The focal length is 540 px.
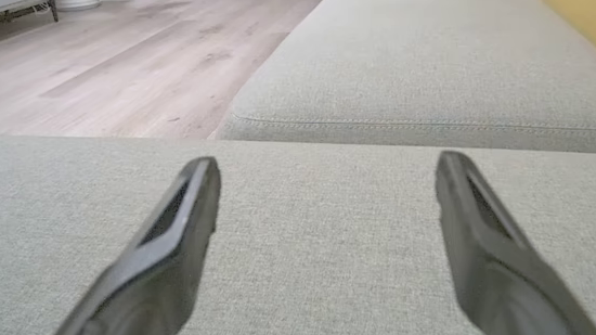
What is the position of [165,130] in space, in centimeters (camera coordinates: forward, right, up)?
(150.3, -36.8, 10.4)

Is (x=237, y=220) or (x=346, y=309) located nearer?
(x=346, y=309)

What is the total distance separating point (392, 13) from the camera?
1028 mm

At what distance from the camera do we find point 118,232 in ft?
1.24

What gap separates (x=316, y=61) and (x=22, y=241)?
0.49 m

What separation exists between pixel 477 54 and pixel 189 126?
0.94 metres

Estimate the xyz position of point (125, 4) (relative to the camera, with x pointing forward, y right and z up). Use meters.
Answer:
(3.411, -1.107, 1.043)

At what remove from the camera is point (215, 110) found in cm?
161.8

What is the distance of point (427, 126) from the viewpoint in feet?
2.04

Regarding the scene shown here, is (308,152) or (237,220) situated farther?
(308,152)

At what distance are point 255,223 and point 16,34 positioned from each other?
9.481ft

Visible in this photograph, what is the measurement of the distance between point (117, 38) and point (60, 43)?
26.5 cm

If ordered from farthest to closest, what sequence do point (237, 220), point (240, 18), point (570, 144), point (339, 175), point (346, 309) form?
point (240, 18), point (570, 144), point (339, 175), point (237, 220), point (346, 309)

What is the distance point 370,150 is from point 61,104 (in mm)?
1537

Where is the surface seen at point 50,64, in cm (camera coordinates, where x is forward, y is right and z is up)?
(222.5, -102.2, 42.7)

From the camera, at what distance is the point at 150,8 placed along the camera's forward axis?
10.568 ft

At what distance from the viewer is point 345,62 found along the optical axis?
0.75 metres

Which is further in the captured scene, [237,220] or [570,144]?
[570,144]

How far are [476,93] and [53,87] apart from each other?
171.4 cm

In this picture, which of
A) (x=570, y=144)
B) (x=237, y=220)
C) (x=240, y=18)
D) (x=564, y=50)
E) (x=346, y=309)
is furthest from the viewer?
(x=240, y=18)

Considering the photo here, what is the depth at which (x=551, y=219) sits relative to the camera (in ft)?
1.18

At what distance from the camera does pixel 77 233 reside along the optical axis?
380 mm

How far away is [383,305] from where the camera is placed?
0.30 meters
